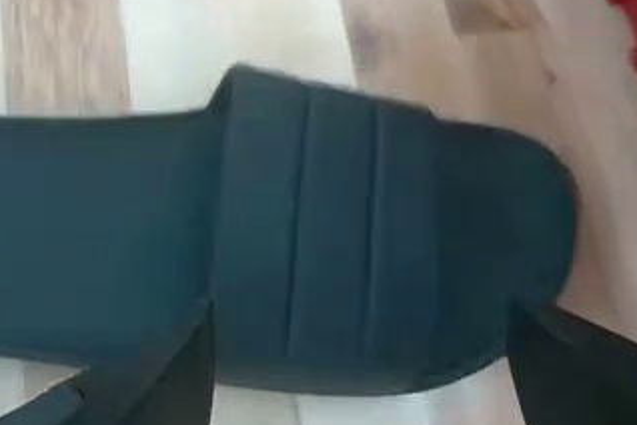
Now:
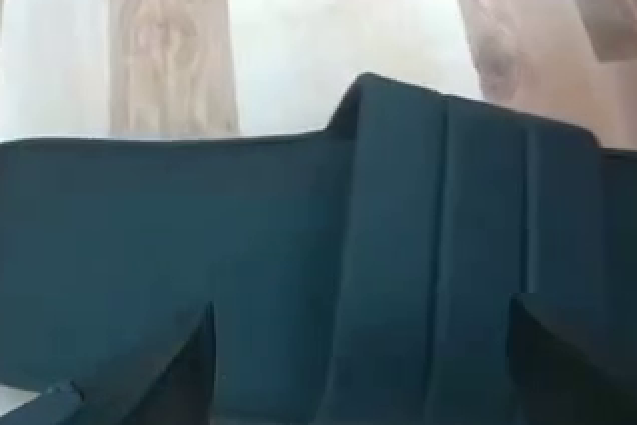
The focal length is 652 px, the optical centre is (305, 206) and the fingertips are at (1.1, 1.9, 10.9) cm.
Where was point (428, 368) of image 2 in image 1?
[289, 315]
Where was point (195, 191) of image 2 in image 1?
[87, 165]
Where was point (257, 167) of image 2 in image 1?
[140, 144]
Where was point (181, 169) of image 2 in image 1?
[69, 146]
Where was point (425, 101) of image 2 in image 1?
[290, 89]
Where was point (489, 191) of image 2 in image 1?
[341, 168]
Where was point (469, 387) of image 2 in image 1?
[324, 330]
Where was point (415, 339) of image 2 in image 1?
[278, 294]
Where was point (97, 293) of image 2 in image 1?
[1, 261]
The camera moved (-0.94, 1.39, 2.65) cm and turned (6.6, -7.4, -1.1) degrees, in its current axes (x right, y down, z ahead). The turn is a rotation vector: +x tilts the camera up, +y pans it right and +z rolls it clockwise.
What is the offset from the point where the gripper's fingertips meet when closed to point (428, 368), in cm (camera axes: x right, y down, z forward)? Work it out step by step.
In image 1: (289, 315)
Lens distortion: small
Without the rotation = (289, 315) rotated by (-6.6, 7.4, 1.1) degrees = (371, 395)
Shift in x = 371 - 428 = -57 px
Pixels from centre = 371 - 305 = 66 px
Depth = (focal length * move right - pixels from centre * move ahead) / shift = (652 * (-0.94) - 66 * 2.65) / (-57) = (-612.88 - 174.9) / (-57) = -787.78 / (-57) = 13.8 cm
Right of the camera = (x - centre x) * depth / focal length = (428 - 305) * 13.8 / 652 = 2.6 cm
Down from the camera = (y - centre y) * depth / focal length = (368 - 206) * 13.8 / 652 = 3.4 cm
Offset = (right, down, depth) - fingertips = (2.6, 3.4, 13.8) - (1.1, 1.9, 10.9) = (1.5, 1.5, 2.9) cm
Between the fingers? no
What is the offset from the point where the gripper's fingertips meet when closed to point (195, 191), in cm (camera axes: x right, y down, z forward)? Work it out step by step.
In image 1: (87, 165)
Lens distortion: small
Without the rotation = (87, 165) rotated by (-6.6, 7.4, 1.1) degrees = (178, 237)
Shift in y = 237 - 191 = 46 px
Pixels from centre = 237 - 206 = 31 px
Depth = (focal length * move down - pixels from centre * move ahead) / shift = (652 * 1.39 - 31 * 2.65) / 46 = (906.28 - 82.15) / 46 = 824.13 / 46 = 17.9 cm
Right of the camera = (x - centre x) * depth / focal length = (195 - 305) * 17.9 / 652 = -3.0 cm
Down from the camera = (y - centre y) * depth / focal length = (191 - 206) * 17.9 / 652 = -0.4 cm
Offset = (right, down, depth) - fingertips = (-3.0, -0.4, 17.9) - (1.1, 1.9, 10.9) = (-4.1, -2.3, 7.0) cm
Between the fingers? no
